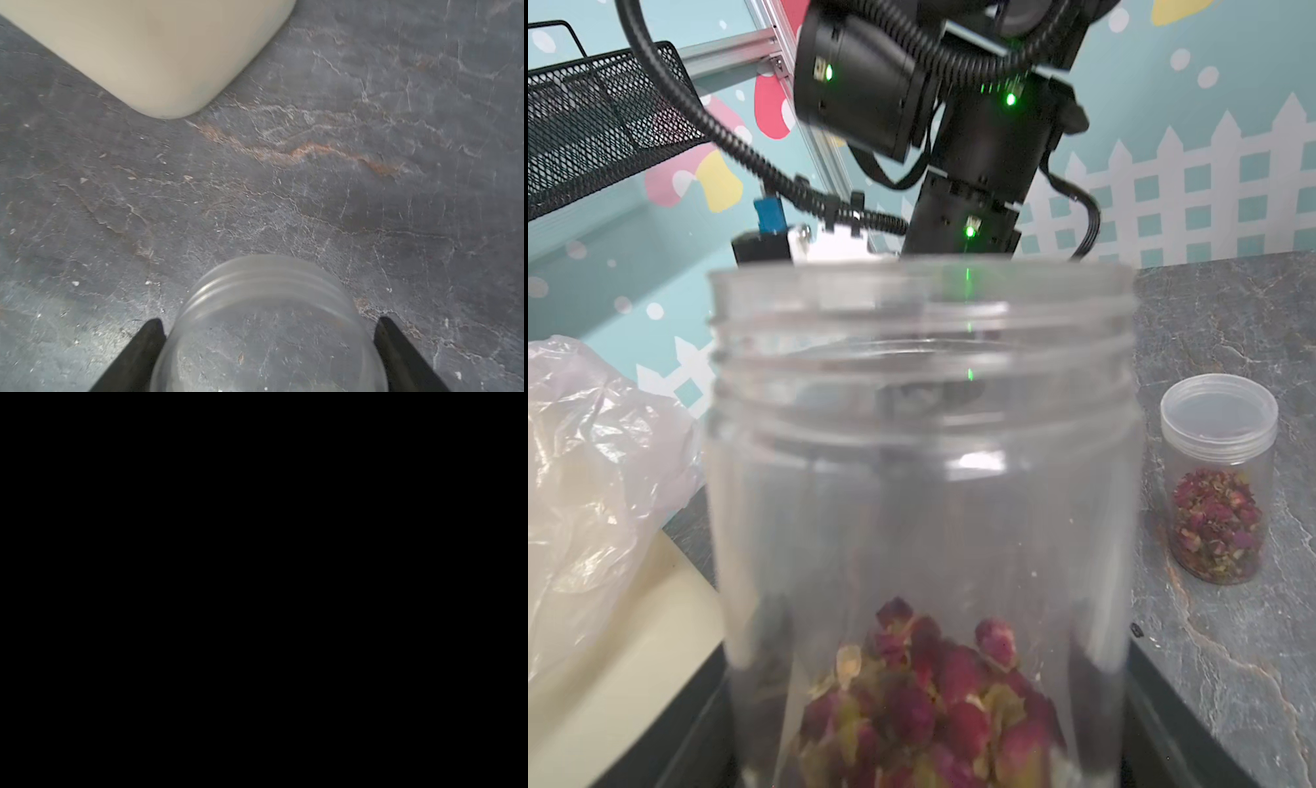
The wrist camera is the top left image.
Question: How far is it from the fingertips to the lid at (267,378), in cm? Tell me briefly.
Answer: The distance from the fingertips to the lid at (267,378) is 1.6 cm.

